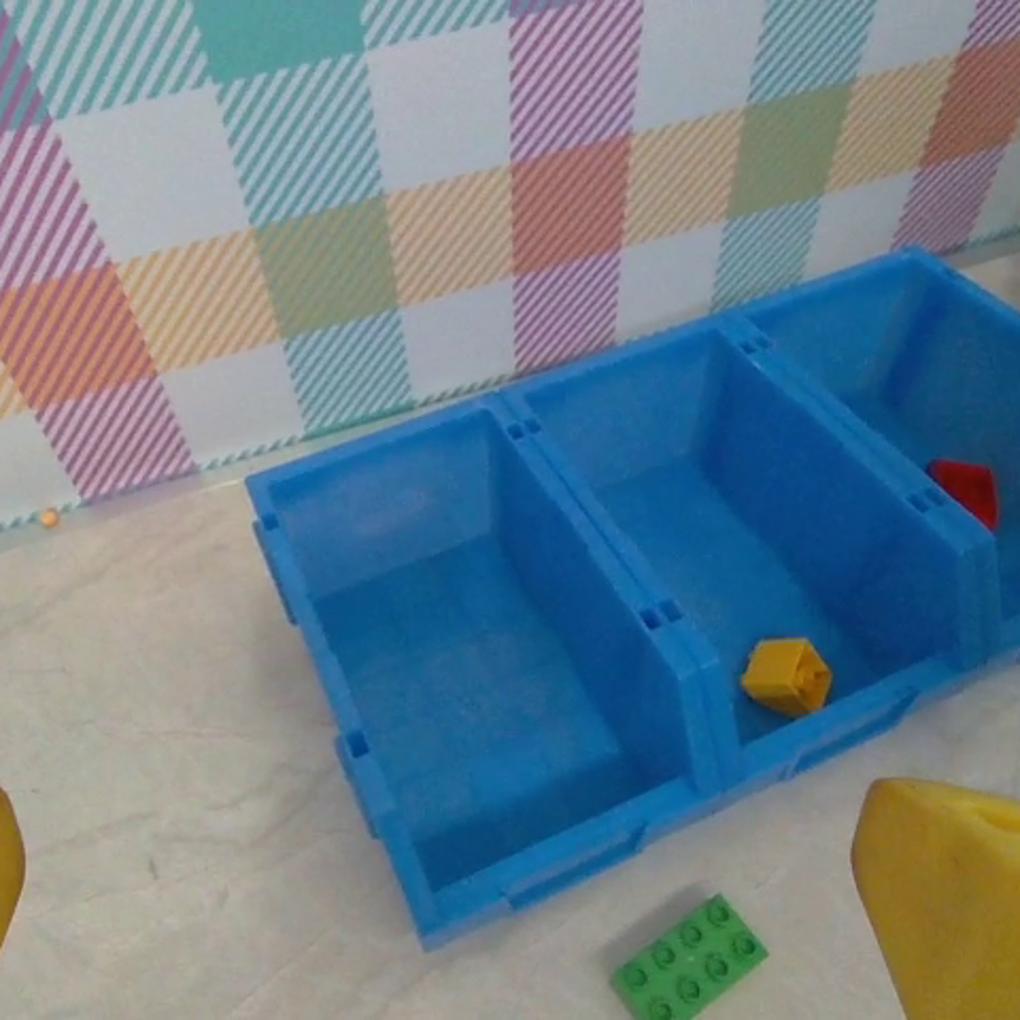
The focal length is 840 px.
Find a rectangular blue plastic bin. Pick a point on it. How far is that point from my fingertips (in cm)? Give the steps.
Where the fingertips would meet: pixel (435, 828), depth ≈ 9.3 cm
Rectangular blue plastic bin: pixel (676, 649), depth ≈ 36.5 cm
Forward = object depth - fingertip depth = 36.5 - 9.3 = 27.2 cm
Right of the fingertips ≈ 10.8 cm
Down from the fingertips ≈ 2.4 cm
Straight-line distance = √(forward² + right² + down²) = √(27.2² + 10.8² + 2.4²) = 29.4 cm
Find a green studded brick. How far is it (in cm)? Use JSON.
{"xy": [691, 957], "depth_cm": 37.1}
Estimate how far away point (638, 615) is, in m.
0.38
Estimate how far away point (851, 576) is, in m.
0.46
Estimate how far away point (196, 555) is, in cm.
56.6
